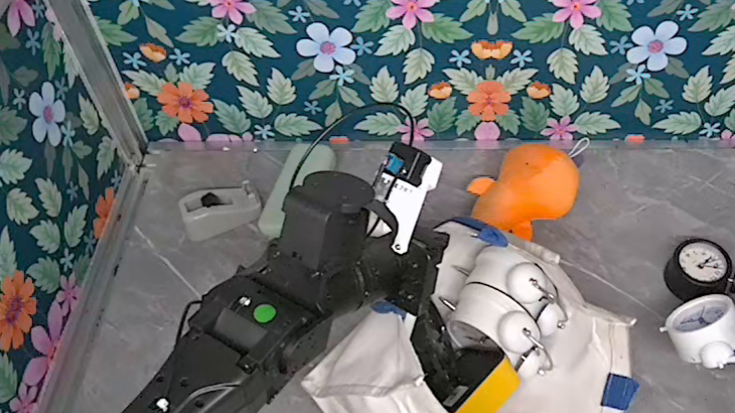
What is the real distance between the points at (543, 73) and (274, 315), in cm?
74.6
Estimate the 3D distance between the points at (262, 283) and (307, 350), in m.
0.070
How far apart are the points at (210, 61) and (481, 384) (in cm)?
66.4
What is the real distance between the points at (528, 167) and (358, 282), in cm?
52.4
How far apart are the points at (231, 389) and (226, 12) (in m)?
0.734
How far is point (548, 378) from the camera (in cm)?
91.2
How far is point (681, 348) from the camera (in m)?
0.891
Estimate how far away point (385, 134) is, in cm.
125.8
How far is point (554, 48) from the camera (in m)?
1.123
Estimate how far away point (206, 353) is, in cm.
50.5
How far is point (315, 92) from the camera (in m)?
1.188
